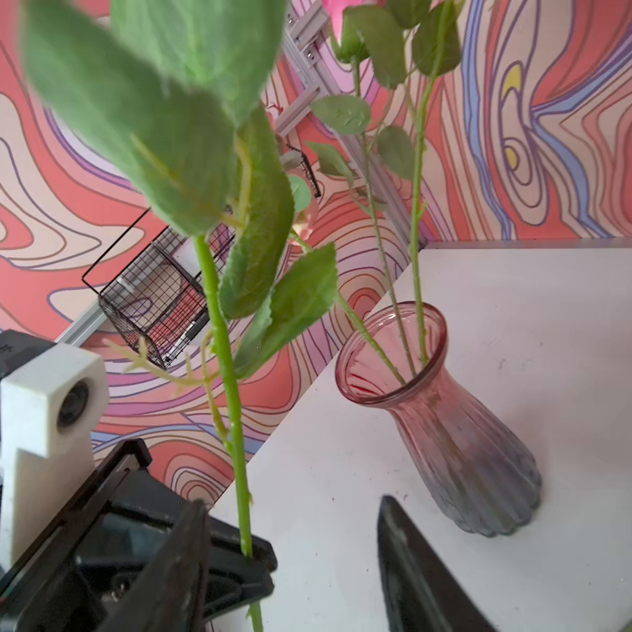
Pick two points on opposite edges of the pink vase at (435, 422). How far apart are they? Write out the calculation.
Actual size: about 22.4 cm
Opposite edges: (368, 316), (507, 534)
Apparent size = sqrt((507 - 368)^2 + (534 - 316)^2) = 259 px
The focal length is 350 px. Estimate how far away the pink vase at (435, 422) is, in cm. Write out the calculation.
Depth = focal length * actual size / apparent size = 350 * 22.4 / 259 = 30.3 cm
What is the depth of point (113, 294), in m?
0.584
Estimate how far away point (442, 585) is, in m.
0.064
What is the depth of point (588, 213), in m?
0.502
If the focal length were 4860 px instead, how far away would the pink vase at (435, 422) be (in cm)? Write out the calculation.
Depth = focal length * actual size / apparent size = 4860 * 22.4 / 259 = 420.3 cm
